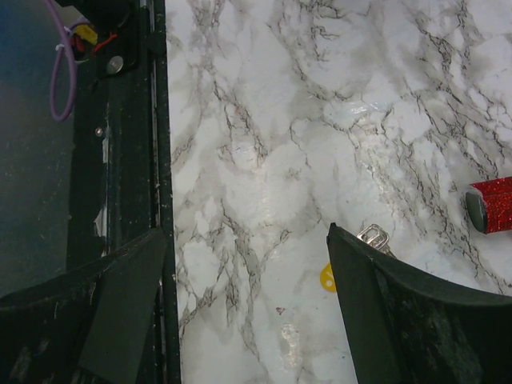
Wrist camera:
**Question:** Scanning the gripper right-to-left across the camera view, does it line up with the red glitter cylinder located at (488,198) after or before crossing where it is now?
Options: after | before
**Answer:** before

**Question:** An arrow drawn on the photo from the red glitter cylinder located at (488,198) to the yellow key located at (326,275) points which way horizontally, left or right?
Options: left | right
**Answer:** left

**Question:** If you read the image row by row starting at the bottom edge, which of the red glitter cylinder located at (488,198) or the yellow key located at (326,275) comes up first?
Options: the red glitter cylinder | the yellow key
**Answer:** the yellow key

